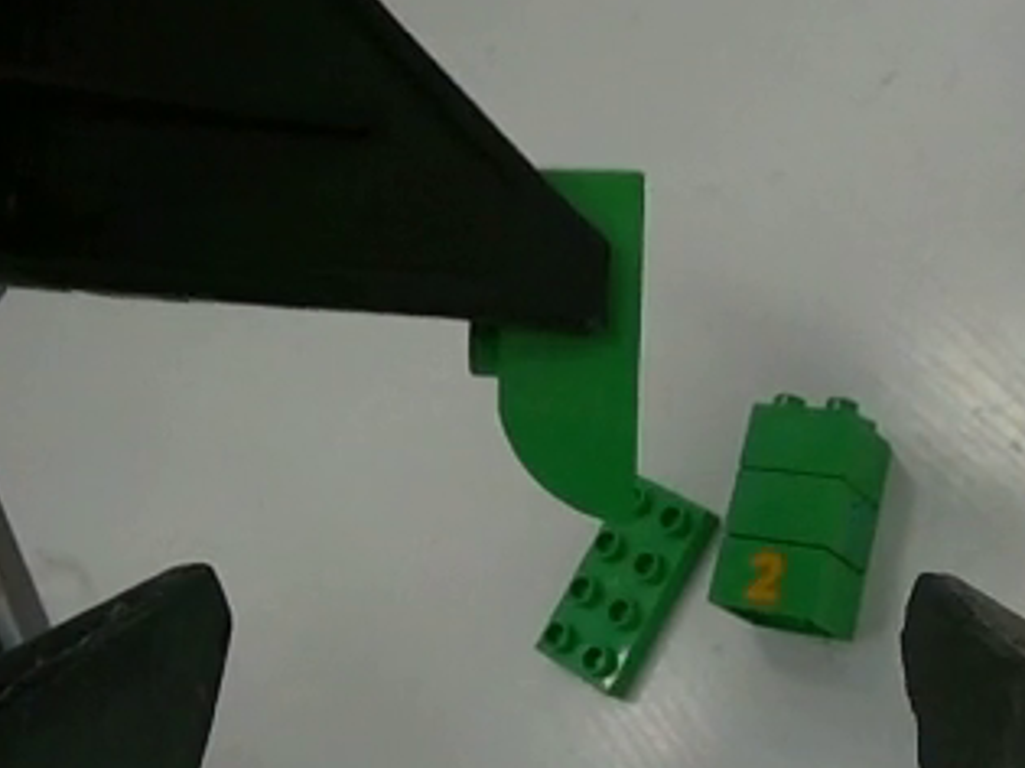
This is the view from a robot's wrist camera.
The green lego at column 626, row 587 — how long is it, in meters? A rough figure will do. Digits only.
0.06
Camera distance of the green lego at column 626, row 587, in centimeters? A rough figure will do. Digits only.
39
